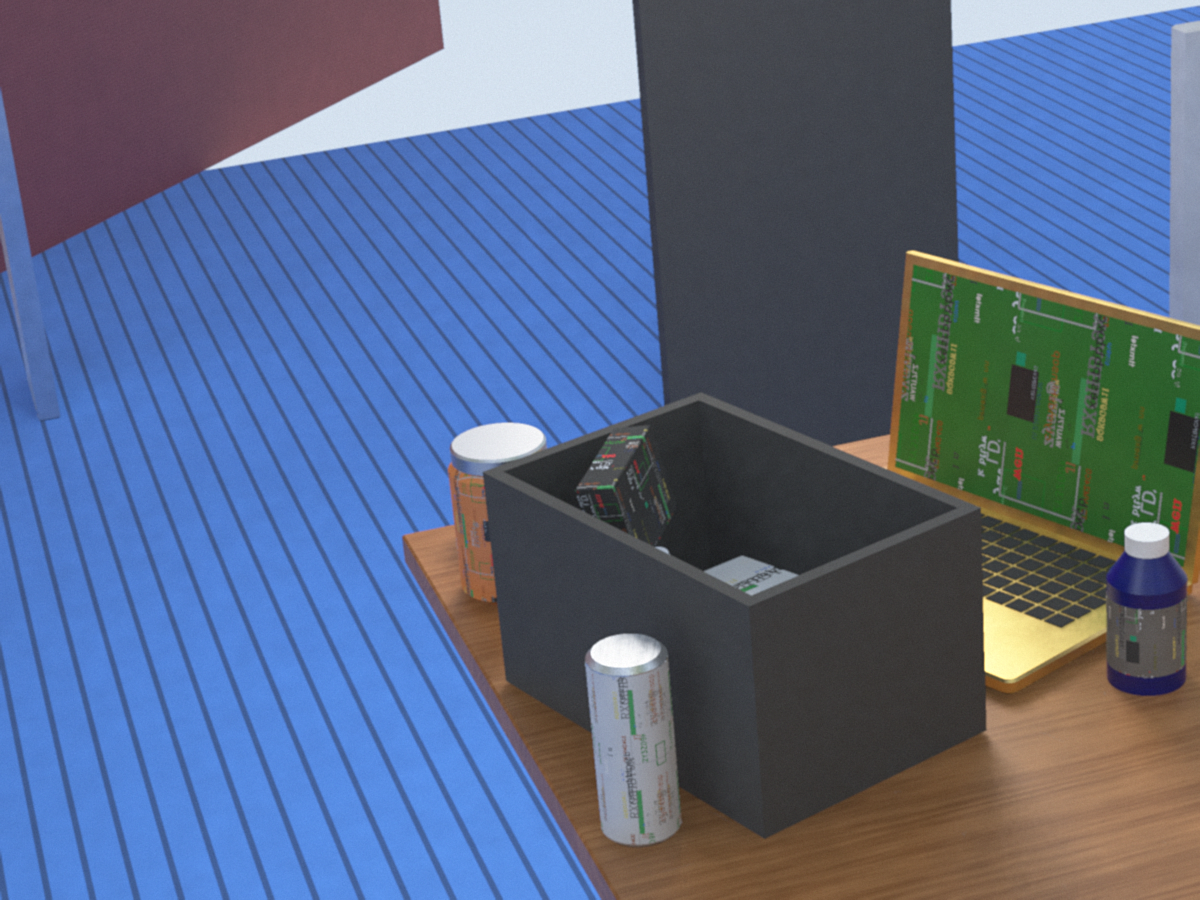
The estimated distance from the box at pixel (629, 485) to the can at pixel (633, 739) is 0.2 m.
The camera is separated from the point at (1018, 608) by 1.9 m.
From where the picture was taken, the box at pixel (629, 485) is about 1.8 m away.
